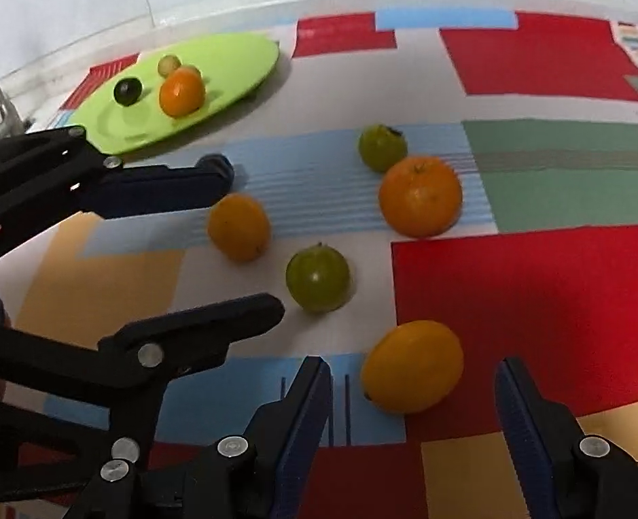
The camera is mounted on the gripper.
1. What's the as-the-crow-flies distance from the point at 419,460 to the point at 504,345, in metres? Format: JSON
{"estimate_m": 0.059}
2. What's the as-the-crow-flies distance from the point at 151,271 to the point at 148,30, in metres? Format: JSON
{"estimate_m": 0.377}
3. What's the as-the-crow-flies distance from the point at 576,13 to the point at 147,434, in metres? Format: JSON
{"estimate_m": 0.533}
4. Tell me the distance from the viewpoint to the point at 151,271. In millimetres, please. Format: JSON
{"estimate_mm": 220}
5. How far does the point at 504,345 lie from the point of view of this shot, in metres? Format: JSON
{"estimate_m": 0.157}
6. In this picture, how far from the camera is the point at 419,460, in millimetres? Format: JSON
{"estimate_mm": 135}
